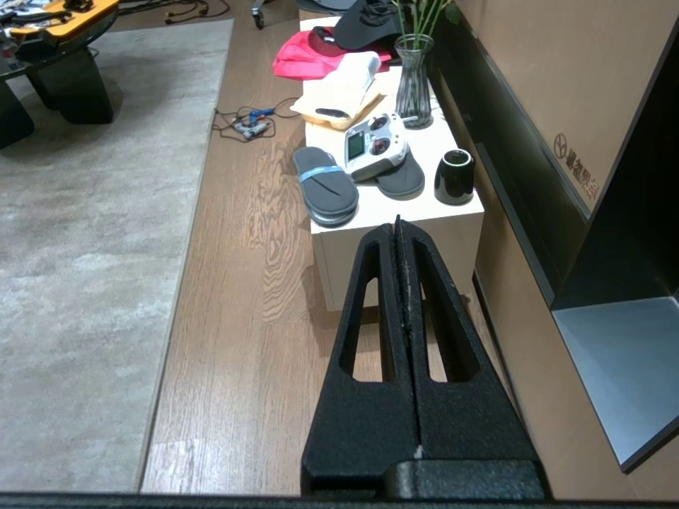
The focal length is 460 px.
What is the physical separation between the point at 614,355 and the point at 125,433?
1.088m

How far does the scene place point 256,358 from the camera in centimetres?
122.7

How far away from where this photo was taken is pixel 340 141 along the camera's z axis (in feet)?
3.814

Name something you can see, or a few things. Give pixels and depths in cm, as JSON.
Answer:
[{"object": "floor", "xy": [236, 339], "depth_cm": 127.5}]

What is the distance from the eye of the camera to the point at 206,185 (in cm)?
173.1

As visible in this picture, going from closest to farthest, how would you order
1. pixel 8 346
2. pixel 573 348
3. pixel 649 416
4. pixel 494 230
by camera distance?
pixel 649 416, pixel 573 348, pixel 494 230, pixel 8 346

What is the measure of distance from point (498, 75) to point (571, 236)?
0.422 meters

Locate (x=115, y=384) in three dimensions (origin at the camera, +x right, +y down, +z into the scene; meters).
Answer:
(-0.591, 0.342, 1.209)

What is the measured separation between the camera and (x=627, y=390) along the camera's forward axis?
71.2 centimetres

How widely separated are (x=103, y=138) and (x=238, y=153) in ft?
2.116

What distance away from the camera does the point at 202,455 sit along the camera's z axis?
1.070 metres

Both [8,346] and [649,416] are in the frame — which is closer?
[649,416]

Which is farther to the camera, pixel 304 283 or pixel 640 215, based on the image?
pixel 304 283

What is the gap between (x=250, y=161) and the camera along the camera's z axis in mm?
1809

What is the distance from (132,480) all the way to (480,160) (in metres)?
1.103

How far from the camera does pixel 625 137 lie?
612mm

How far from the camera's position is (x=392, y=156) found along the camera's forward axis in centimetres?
100.3

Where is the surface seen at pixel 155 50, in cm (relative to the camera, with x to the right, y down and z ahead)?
(-103.4, -114.1, 255.6)
